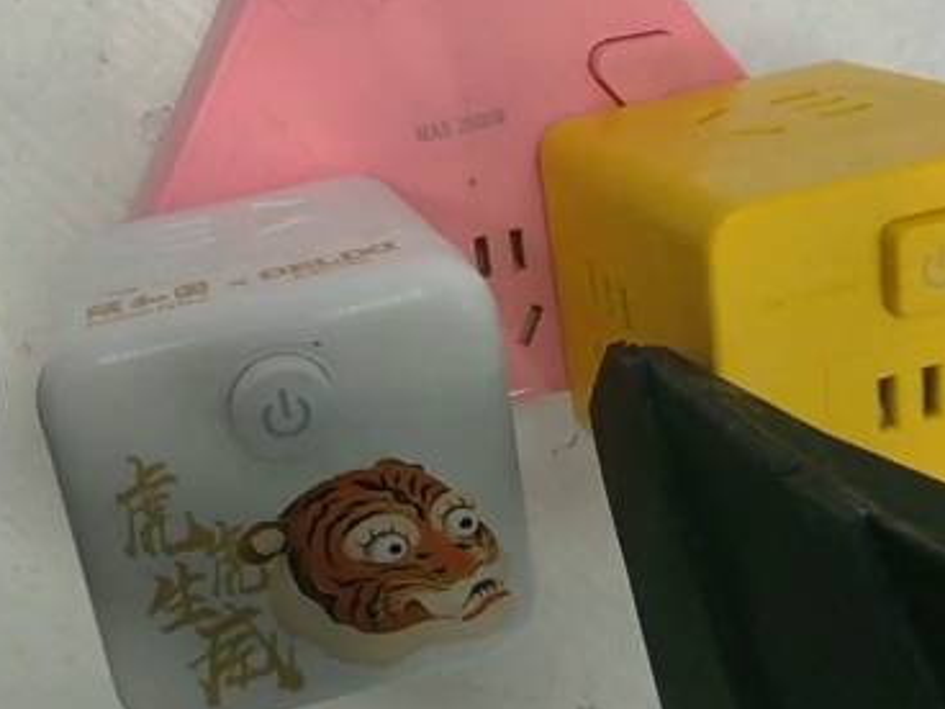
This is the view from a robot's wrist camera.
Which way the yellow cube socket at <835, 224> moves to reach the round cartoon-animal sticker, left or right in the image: left.
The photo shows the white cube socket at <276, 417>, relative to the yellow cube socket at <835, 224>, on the left.
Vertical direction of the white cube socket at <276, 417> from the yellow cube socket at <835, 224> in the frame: down
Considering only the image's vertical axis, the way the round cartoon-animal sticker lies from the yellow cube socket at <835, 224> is down.
